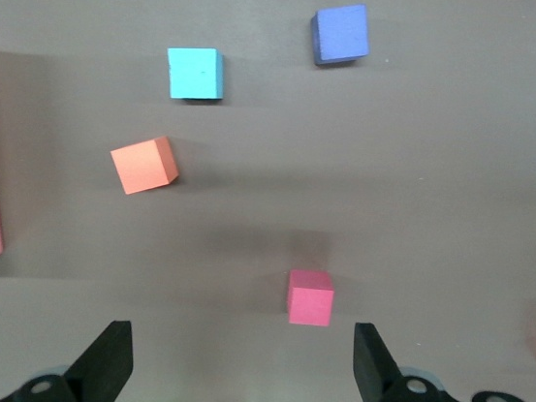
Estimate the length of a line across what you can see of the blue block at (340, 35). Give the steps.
Physical size ~ 6.2 cm
Endpoints: (337, 8), (343, 61)
Size in the image = sqrt((343 - 337)**2 + (61 - 8)**2) = 53 px
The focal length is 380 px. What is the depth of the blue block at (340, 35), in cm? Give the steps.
Distance = focal length * physical size / size in the image = 380 * 6.2 / 53 = 44.5 cm
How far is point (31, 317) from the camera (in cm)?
60.5
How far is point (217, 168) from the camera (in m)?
0.550
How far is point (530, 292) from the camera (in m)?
0.611
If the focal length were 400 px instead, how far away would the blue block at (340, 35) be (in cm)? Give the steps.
Distance = focal length * physical size / size in the image = 400 * 6.2 / 53 = 46.8 cm
